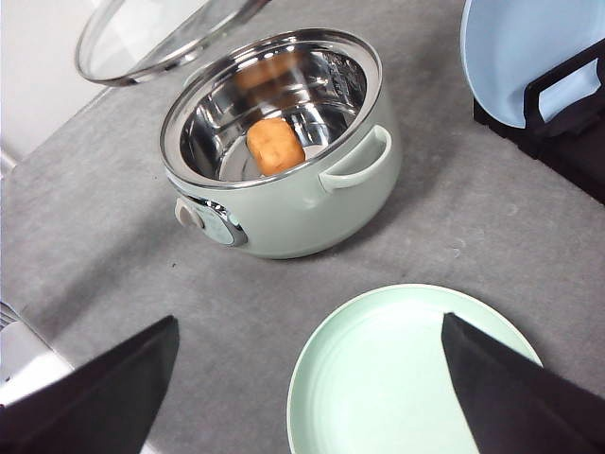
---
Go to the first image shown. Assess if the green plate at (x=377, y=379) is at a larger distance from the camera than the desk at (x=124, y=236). No
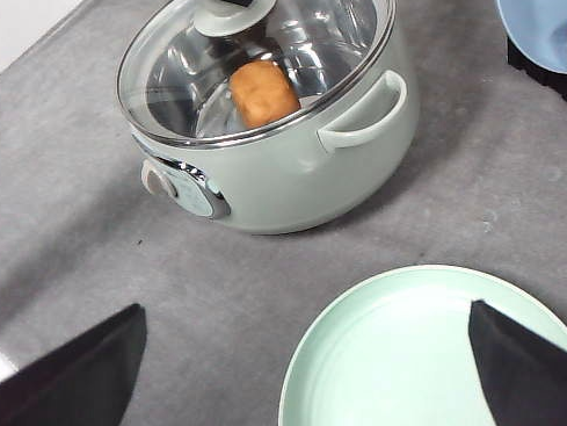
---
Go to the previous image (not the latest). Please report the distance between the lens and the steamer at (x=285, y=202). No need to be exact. Roughly 38cm.
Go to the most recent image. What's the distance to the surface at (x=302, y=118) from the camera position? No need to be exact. I'd estimate 35cm.
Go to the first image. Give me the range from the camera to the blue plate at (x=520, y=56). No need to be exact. It's about 44cm away.
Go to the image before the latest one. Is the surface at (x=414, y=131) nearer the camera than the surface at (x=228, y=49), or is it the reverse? Going with the surface at (x=414, y=131).
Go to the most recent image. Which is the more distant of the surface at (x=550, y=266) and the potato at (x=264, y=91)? Probably the potato at (x=264, y=91).
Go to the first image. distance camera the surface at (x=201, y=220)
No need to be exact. The depth is 43cm.
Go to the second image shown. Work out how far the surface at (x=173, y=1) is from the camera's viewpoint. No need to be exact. The camera is 49cm from the surface at (x=173, y=1).
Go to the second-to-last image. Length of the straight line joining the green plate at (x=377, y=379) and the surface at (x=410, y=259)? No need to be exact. It's about 12cm.
